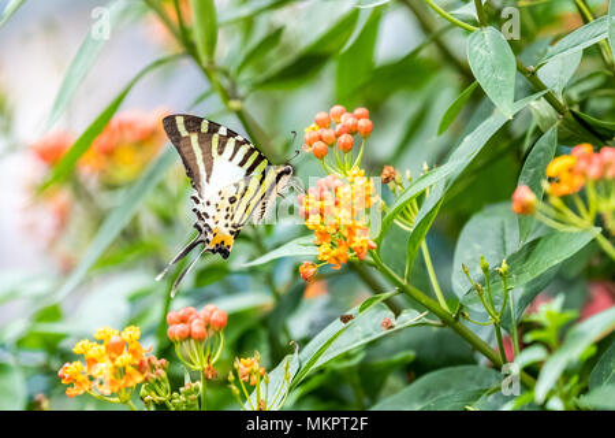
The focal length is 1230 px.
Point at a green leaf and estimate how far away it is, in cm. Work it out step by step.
Position in the image: (468, 155)
Endpoints: (383, 227), (541, 92)
Size in the image = sqrt((541 - 383)^2 + (227 - 92)^2) = 208 px
True size: about 5.1 cm
Depth = focal length * true size / size in the image = 1230 * 5.1 / 208 = 30.2 cm
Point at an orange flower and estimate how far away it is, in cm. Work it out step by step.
Position in the image: (338, 218)
Endpoints: (334, 267), (353, 170)
Size in the image = sqrt((353 - 334)^2 + (267 - 170)^2) = 99 px
True size: about 2.3 cm
Depth = focal length * true size / size in the image = 1230 * 2.3 / 99 = 28.6 cm
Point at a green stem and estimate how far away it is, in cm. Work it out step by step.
Position in the image: (446, 318)
Endpoints: (371, 253), (533, 386)
Size in the image = sqrt((533 - 371)^2 + (386 - 253)^2) = 210 px
True size: about 5.2 cm
Depth = focal length * true size / size in the image = 1230 * 5.2 / 210 = 30.5 cm
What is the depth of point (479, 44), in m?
0.299
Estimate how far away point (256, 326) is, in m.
0.434
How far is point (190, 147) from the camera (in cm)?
34.3
